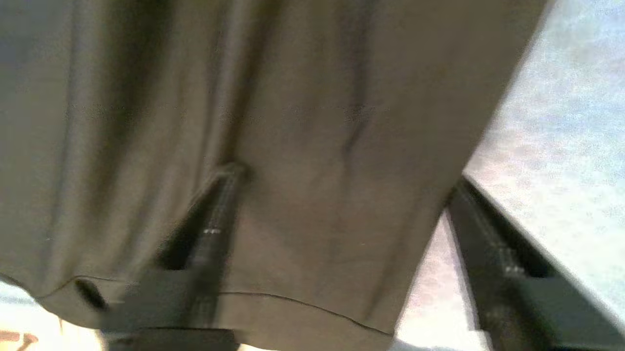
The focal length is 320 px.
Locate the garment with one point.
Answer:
(317, 97)

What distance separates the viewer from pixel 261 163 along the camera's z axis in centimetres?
11.8

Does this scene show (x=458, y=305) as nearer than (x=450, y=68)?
No

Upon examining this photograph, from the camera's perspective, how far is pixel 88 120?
4.53 inches

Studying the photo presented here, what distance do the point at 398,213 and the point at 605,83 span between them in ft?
0.254

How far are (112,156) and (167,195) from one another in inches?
1.01

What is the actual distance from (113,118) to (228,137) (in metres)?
0.044

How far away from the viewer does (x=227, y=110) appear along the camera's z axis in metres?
0.108

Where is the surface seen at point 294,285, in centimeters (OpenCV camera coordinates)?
(-0.9, 4.9, 14.3)

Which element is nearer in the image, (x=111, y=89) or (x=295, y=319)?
(x=111, y=89)

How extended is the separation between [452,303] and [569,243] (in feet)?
0.176

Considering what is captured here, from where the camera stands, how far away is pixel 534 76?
102 millimetres

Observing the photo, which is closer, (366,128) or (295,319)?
(366,128)

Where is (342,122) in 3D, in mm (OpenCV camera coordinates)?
(9, -19, 108)

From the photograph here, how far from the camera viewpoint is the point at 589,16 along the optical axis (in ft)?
0.305

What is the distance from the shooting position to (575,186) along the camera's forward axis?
0.115 meters

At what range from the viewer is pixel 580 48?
9.7 cm

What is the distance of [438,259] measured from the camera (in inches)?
5.21
